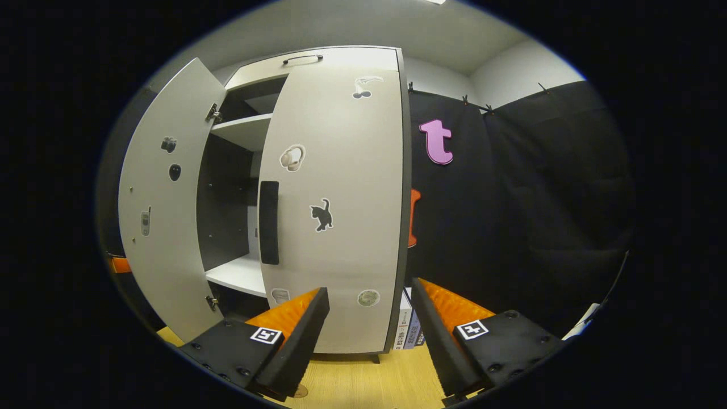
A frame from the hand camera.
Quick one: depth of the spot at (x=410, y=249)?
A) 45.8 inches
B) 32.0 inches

B)

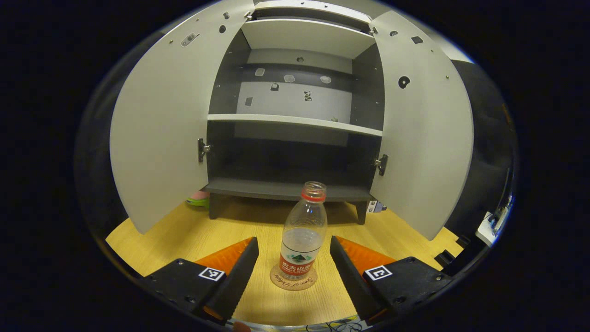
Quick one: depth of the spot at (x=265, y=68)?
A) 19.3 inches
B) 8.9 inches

A)

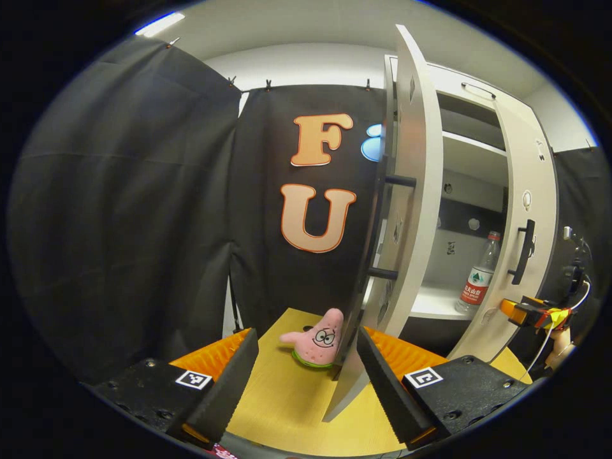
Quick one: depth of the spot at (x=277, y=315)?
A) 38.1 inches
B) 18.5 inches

A)

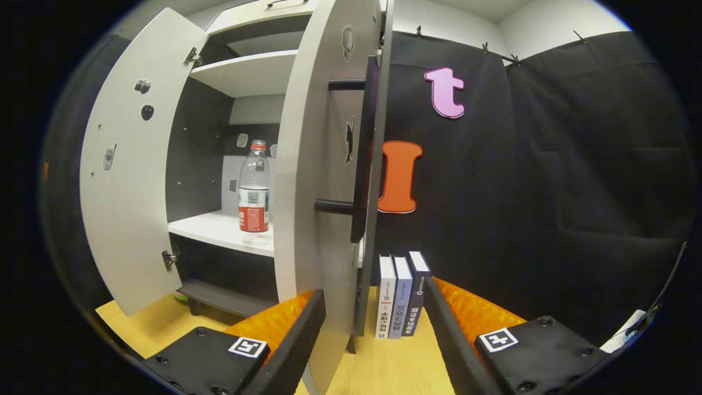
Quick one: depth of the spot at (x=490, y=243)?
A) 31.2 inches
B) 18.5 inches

A)

